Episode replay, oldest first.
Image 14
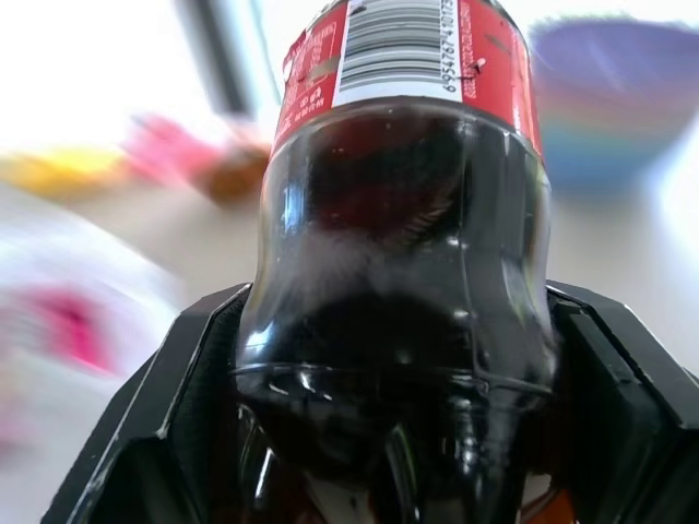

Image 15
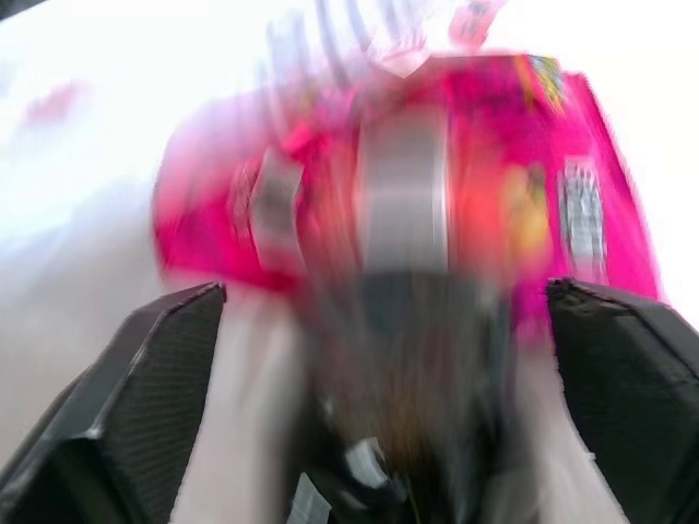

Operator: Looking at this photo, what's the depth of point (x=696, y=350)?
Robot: approx. 6.3 cm
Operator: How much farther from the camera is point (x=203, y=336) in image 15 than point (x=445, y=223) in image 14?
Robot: 2.3 cm
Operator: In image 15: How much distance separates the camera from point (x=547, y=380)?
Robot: approx. 9.2 cm
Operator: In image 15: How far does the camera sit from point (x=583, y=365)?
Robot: approx. 8.2 cm
